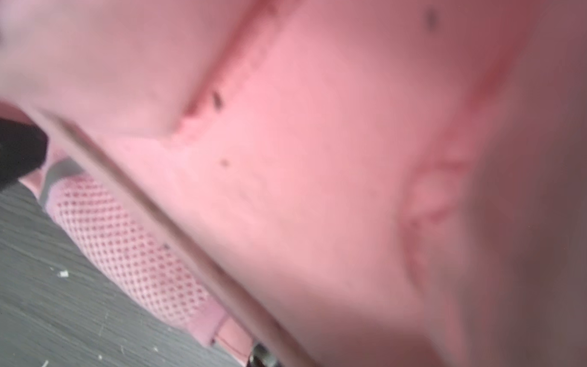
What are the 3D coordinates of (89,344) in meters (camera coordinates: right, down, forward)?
(-0.112, 0.083, 0.149)

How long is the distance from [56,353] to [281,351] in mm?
160

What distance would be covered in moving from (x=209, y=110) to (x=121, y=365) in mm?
156

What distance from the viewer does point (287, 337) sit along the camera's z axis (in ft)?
0.27

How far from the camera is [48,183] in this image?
10.1cm

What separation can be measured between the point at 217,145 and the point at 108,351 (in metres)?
0.15

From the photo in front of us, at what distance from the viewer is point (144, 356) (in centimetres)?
14.3

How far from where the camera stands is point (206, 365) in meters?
0.14

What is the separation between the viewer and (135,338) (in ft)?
0.47

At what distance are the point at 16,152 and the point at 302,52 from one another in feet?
0.32

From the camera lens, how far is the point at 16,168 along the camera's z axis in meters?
0.09

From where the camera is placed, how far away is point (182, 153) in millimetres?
61

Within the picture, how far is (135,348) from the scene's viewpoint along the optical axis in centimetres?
14.4

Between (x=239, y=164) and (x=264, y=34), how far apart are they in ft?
0.08

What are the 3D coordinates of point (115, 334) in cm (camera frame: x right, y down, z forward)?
(-9.5, 7.5, 14.5)

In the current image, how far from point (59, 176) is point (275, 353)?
0.09 meters

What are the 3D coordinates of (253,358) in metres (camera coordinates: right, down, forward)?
(-0.011, 0.046, 0.079)

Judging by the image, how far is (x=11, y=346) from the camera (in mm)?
162
